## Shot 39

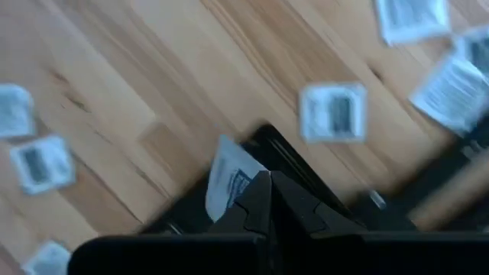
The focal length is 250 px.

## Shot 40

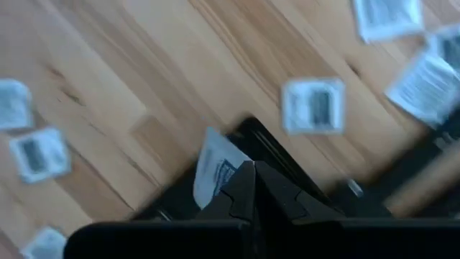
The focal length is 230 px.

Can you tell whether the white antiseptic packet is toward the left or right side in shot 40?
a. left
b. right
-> b
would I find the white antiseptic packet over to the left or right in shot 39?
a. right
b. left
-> a
